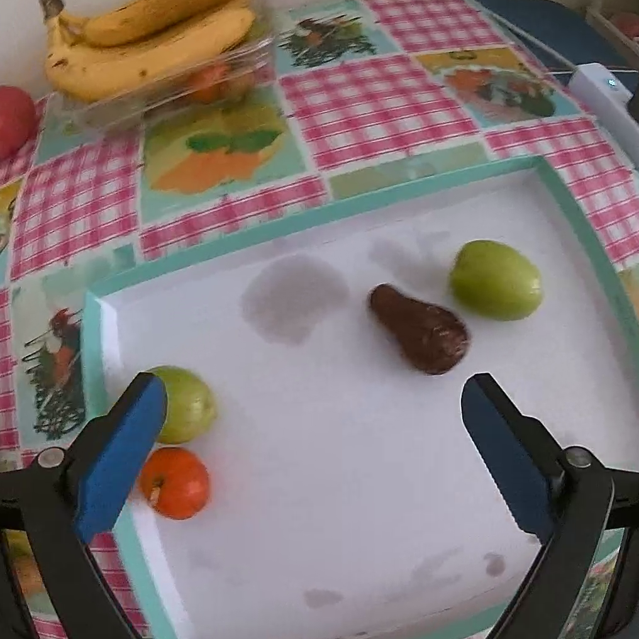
If you rotated the image a full 360 degrees, which side of the dark wrinkled avocado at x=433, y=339 would the orange at x=175, y=487 be on, right or left?
Answer: Left.
If the arm swaps the places of the dark wrinkled avocado and the orange at x=175, y=487, which way does the orange at x=175, y=487 travel in the image, right or left?
Answer: Right.
